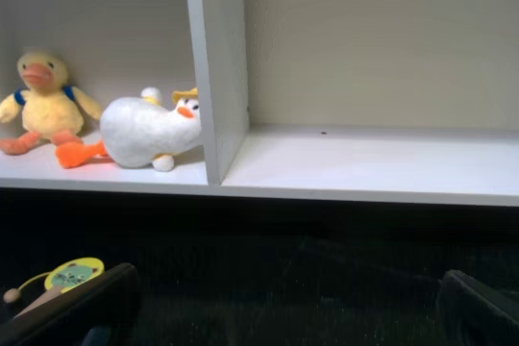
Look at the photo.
- Is the yellow plush duck located at (41, 91) leftward or rightward of the gripper?
= left
- how far till the fingertips are even with the white plush goose located at (148, 130)
I need it in cm. Just the number.
= 24.7
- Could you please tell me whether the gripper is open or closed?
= The gripper appears to be open, with its two dark fingers far apart.
- How far left or right should I steer the arm to line up with the white plush goose located at (148, 130), in cm?
= left 15.8
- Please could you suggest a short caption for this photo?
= Plush toys on a white shelf
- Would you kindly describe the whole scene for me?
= A white shelf unit with a vertical divider stands above a dark surface. Two plush birds, one yellow and one white, are in the left compartment, while the right compartment looks nearly empty. At the lower left, a small yellow-rimmed object with a cartoon face is partly hidden behind a dark gripper finger.
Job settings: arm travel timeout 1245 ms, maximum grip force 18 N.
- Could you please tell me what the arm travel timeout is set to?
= The arm travel timeout is set to 1245 ms.
